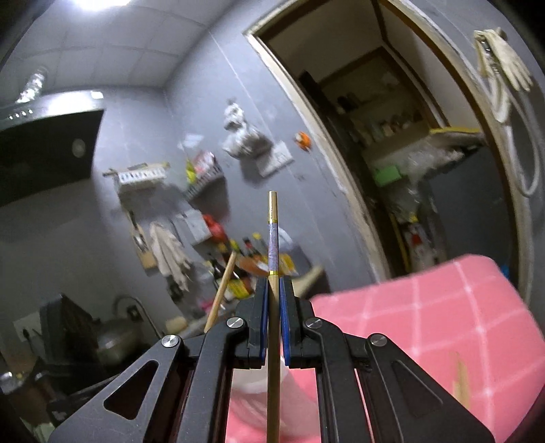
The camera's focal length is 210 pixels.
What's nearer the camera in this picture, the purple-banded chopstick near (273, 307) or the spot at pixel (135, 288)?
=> the purple-banded chopstick near (273, 307)
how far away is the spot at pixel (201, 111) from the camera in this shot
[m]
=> around 1.038 m
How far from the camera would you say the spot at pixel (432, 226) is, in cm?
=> around 119.9 cm
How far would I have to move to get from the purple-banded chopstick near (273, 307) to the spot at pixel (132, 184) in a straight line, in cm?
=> around 97.8 cm
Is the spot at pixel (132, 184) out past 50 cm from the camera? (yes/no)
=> yes
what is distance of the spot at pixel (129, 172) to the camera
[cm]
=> around 77.3 cm
